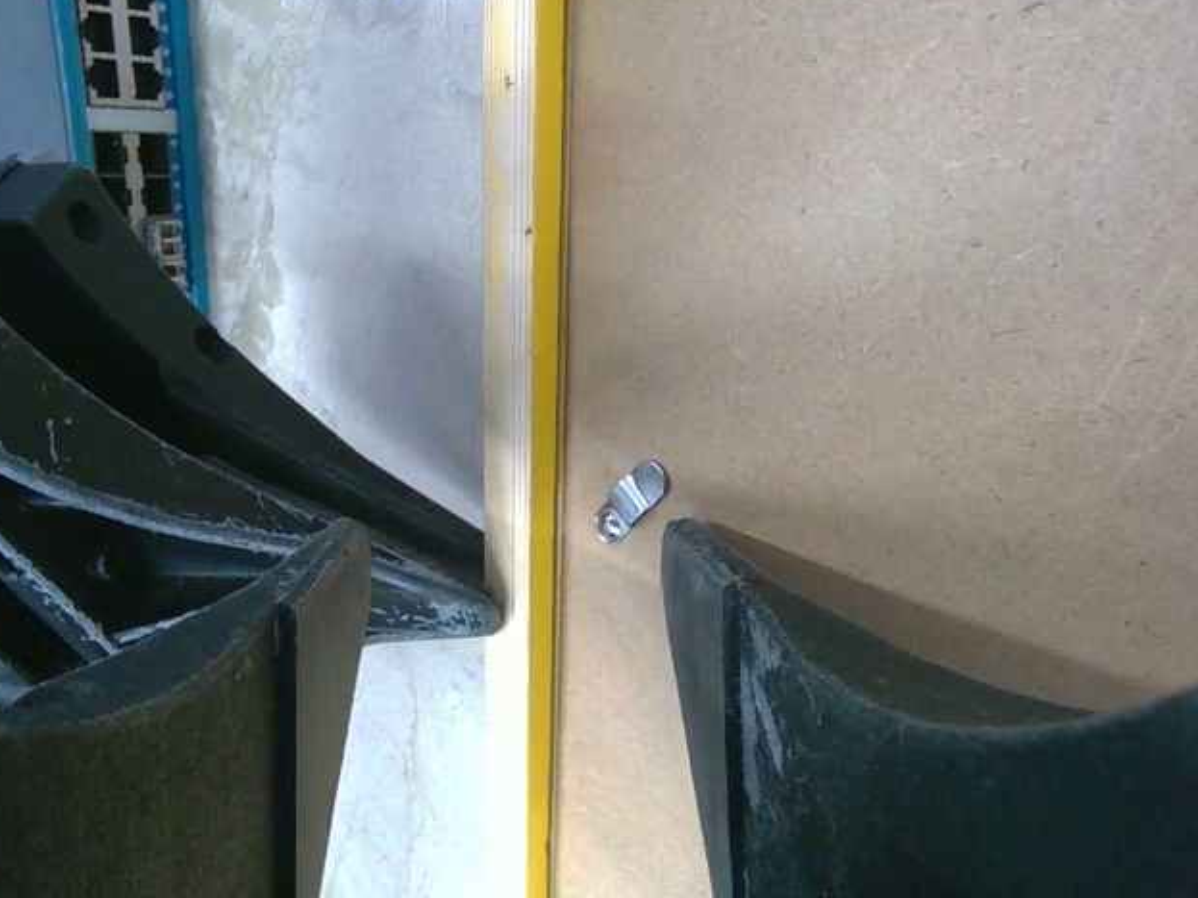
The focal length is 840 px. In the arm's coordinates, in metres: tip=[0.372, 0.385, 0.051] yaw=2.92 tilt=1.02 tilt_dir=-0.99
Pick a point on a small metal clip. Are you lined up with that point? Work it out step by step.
Small metal clip: at (637, 495)
Where the gripper would land, going straight down: (619, 504)
Offset right in the picture ≈ 0.005 m
Offset up in the picture ≈ 0.003 m
Picture right, in the arm's axes = (cos(yaw), sin(yaw)) = (cos(2.92), sin(2.92)) = (-0.976, 0.220)
Picture up, in the arm's axes = (-sin(yaw), cos(yaw)) = (-0.220, -0.976)
Move = offset right × picture right + offset up × picture up = 0.005 × (-0.976, 0.220) + 0.003 × (-0.220, -0.976) = (-0.006, -0.002) m
Target = tip + move = (0.372, 0.385) + (-0.006, -0.002) = (0.366, 0.383) m
Distance to move = √((-0.006)² + (-0.002)²) = 0.006 m
Lined up (within 0.02 m)? 0.006 < 0.02, so yes
